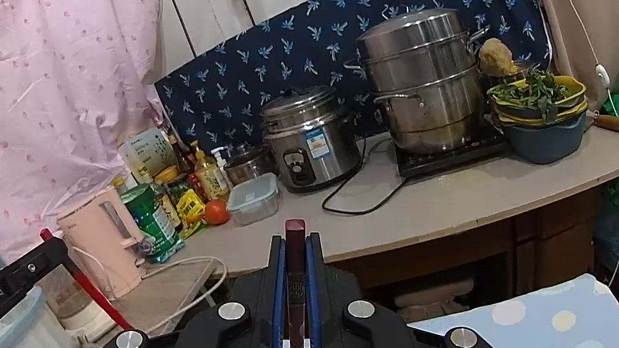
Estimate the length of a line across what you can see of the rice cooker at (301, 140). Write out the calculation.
Physical size ≈ 24.4 cm
Edge pixels: (273, 153), (352, 120)
Apparent size = sqrt((352 - 273)^2 + (153 - 120)^2) = 86 px
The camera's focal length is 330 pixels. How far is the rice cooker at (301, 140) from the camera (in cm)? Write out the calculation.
Depth = focal length * physical size / apparent size = 330 * 24.4 / 86 = 93.6 cm
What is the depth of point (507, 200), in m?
0.536
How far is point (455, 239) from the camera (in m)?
0.659
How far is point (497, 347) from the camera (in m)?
0.311
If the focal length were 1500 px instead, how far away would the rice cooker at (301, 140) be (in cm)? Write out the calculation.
Depth = focal length * physical size / apparent size = 1500 * 24.4 / 86 = 425.6 cm
